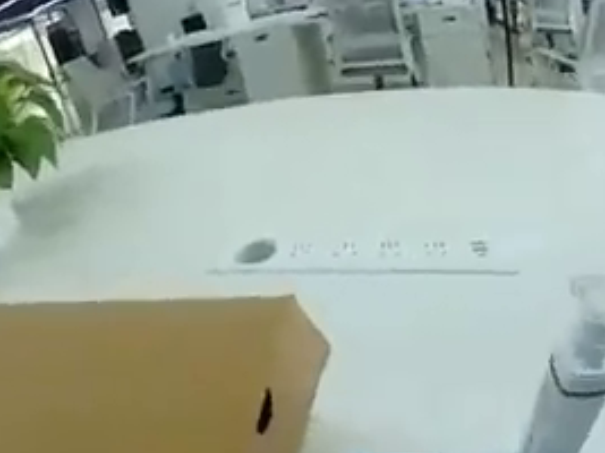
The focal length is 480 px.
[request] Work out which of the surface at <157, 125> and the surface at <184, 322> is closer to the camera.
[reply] the surface at <184, 322>
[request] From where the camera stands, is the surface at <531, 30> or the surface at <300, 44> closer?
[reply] the surface at <300, 44>
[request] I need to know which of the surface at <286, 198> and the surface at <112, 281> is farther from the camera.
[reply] the surface at <286, 198>
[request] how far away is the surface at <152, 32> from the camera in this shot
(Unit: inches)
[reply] 204.6 in
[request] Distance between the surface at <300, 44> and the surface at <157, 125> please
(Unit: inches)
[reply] 88.2 in
